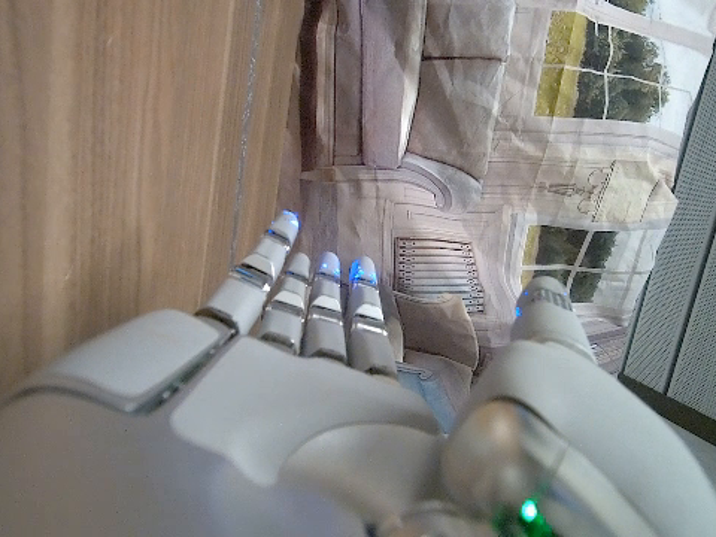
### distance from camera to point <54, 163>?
13.7 cm

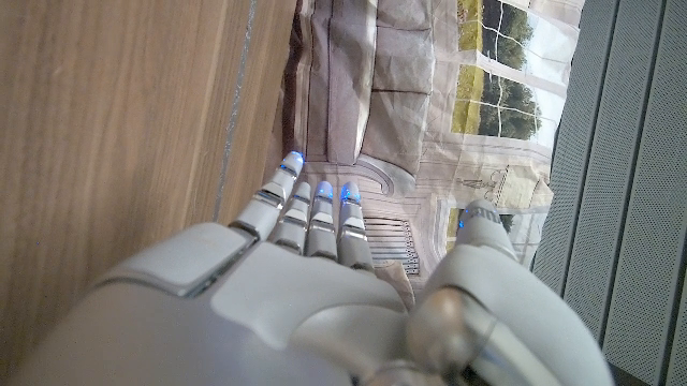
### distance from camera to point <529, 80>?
65.8 cm

